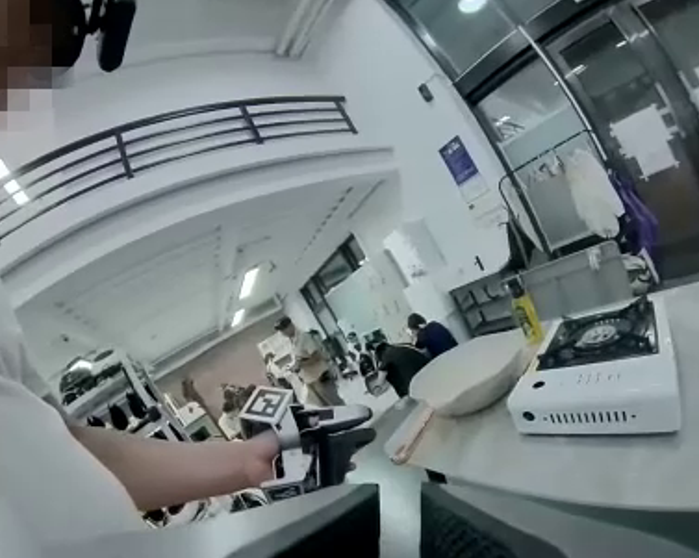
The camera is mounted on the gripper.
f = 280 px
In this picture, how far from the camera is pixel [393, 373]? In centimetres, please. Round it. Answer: 257
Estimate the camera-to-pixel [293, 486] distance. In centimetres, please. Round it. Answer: 29
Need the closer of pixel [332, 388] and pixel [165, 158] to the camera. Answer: pixel [165, 158]
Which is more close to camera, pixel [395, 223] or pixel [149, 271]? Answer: pixel [149, 271]
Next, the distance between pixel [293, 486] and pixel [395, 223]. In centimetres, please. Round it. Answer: 379
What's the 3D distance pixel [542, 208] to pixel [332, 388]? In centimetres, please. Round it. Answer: 321
